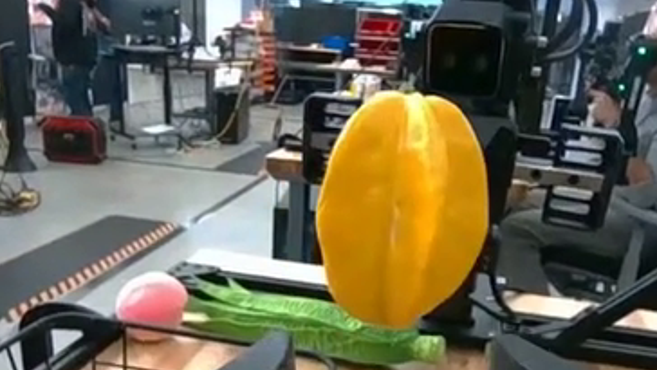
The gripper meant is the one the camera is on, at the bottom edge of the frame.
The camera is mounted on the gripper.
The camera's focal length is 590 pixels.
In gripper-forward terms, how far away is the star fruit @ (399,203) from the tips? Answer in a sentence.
The forward distance from the fingertips along the approach axis to the star fruit @ (399,203) is 6.4 cm.
